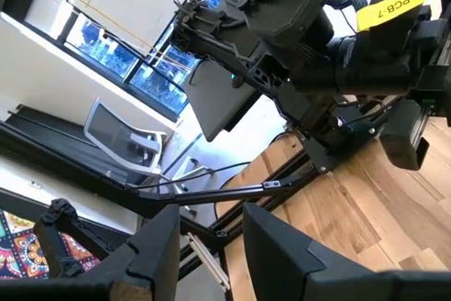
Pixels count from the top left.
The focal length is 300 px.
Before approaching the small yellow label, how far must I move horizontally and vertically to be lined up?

right by 135 mm, then up by 82 mm

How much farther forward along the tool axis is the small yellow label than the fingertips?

141 mm

